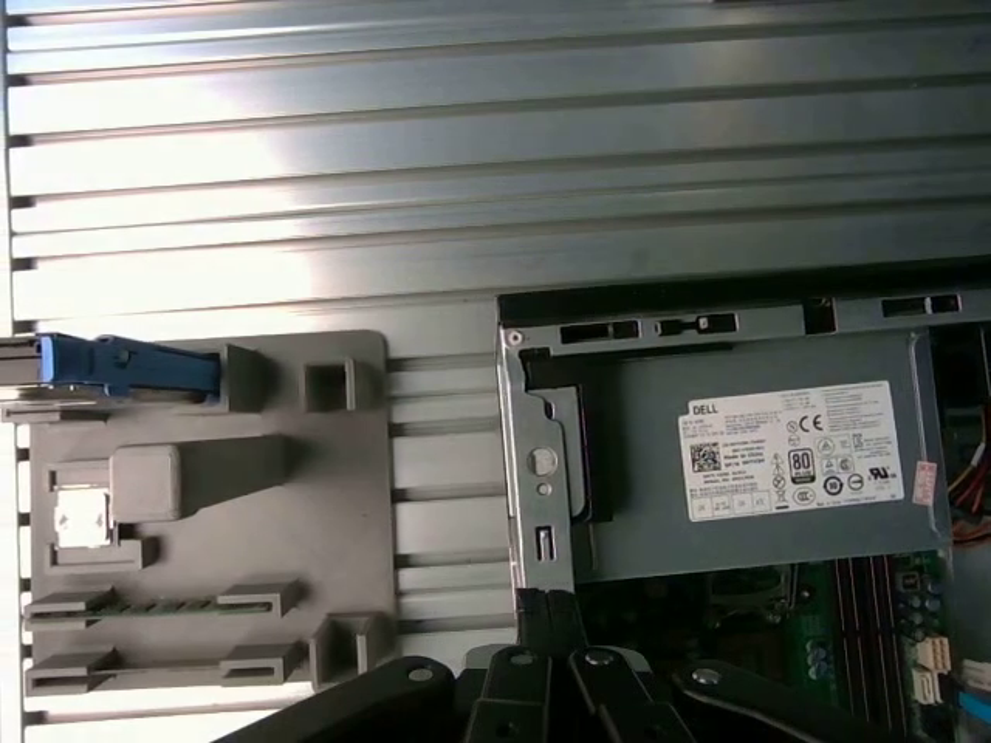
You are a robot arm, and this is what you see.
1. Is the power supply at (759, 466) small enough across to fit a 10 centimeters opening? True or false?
true
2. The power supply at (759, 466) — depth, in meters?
0.216 meters
